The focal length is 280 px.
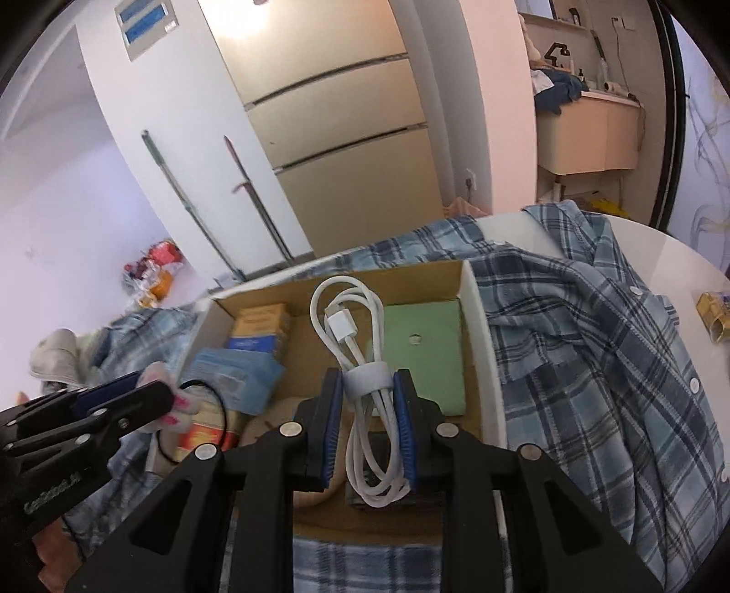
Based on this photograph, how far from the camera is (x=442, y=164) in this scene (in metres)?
1.345

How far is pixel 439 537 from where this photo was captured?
0.373 ft

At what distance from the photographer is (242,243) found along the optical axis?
155.3 centimetres

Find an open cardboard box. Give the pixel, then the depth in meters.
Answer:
[483,319], 0.160 meters

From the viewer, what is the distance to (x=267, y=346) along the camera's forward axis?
0.220 meters

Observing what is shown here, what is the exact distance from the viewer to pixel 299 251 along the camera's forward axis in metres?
1.639

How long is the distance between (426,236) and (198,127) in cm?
141.4

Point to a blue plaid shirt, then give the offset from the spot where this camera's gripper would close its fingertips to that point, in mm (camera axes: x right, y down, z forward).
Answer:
[593, 365], offset (159, 6, 14)

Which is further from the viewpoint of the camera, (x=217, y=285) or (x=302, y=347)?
(x=217, y=285)

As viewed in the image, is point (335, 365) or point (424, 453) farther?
point (335, 365)

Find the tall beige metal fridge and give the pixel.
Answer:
(269, 11)

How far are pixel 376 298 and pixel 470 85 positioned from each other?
3.631 feet

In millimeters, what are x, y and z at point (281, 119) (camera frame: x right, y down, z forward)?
(-252, -568, 698)

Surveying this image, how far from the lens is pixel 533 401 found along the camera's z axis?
15.4 cm

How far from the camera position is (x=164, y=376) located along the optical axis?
0.437 feet

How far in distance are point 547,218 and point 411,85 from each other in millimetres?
699

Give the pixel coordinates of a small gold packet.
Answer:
[716, 314]

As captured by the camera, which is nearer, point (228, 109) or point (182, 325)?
point (182, 325)

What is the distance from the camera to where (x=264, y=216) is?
43.86 inches

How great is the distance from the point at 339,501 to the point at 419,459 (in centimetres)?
11.2

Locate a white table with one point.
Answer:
[675,255]

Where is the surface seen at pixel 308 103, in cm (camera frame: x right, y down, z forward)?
(-16.7, -60.3, 67.3)
